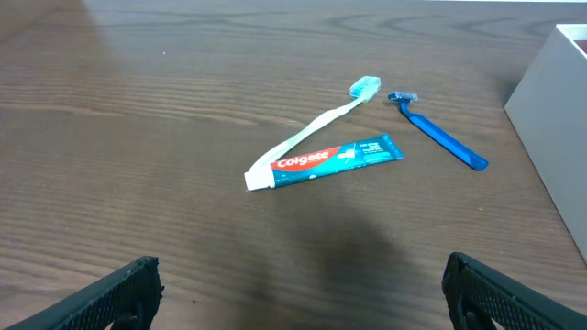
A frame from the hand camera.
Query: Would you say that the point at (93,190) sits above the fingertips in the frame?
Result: Yep.
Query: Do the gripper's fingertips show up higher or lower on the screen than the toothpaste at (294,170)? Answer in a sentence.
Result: In the frame, the gripper's fingertips appear lower than the toothpaste at (294,170).
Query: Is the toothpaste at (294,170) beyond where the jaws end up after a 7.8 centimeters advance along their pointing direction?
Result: yep
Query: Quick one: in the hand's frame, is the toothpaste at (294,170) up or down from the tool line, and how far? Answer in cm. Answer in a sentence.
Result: Go 4.6 centimeters down.
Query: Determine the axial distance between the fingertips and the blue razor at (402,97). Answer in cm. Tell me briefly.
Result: Close to 25.3 centimeters.
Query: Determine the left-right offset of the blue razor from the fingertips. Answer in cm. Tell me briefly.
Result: 11.6 centimeters right, more or less.
